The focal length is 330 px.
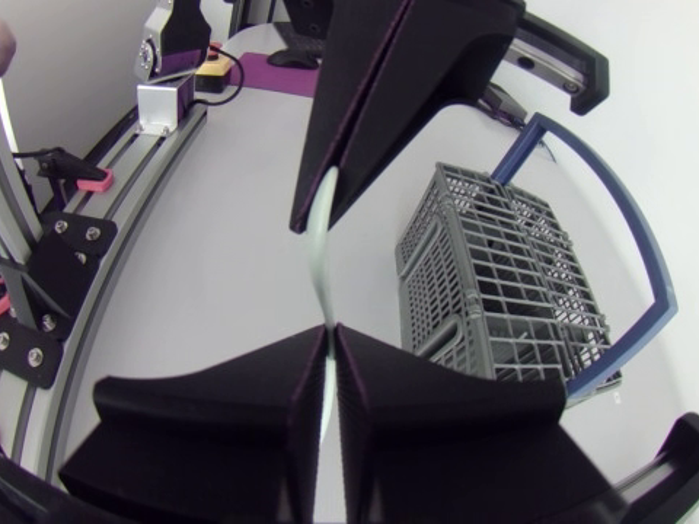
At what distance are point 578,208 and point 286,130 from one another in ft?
2.24

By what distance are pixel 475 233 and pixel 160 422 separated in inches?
9.28

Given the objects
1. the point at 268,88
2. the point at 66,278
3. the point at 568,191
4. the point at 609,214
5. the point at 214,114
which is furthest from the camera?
the point at 568,191

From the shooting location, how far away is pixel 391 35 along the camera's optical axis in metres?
0.07

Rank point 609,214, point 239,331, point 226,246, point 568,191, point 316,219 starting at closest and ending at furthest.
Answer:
point 316,219, point 239,331, point 226,246, point 609,214, point 568,191

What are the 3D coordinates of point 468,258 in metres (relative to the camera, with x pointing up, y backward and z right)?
(0.002, -0.218, 0.081)

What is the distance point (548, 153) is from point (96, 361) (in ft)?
3.67

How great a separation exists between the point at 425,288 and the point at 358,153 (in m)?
0.21

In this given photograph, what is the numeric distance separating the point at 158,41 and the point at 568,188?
2.985 ft

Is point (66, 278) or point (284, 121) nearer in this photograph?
point (66, 278)

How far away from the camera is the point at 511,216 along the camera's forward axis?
274 millimetres

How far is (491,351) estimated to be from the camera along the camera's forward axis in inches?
6.97

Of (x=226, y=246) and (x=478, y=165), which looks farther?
(x=478, y=165)

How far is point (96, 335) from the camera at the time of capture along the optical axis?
216 mm

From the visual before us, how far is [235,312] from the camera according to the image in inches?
10.82

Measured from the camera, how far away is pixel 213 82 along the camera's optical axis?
0.50 m

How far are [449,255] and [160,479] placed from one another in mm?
240

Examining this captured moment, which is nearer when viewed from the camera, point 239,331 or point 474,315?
point 474,315

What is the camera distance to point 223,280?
291 millimetres

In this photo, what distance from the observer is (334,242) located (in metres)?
0.36

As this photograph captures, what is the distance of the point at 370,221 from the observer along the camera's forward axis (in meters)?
0.40

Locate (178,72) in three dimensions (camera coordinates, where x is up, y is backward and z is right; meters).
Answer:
(0.231, -0.316, -0.208)

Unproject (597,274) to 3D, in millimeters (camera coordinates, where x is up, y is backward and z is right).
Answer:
(-30, -499, 471)
